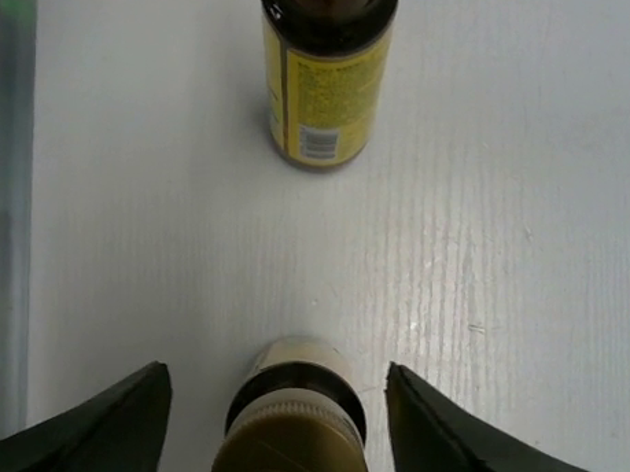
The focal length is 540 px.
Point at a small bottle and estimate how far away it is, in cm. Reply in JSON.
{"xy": [324, 26], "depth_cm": 13.3}
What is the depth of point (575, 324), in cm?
23.9
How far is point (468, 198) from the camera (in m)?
0.24
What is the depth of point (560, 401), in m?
0.24
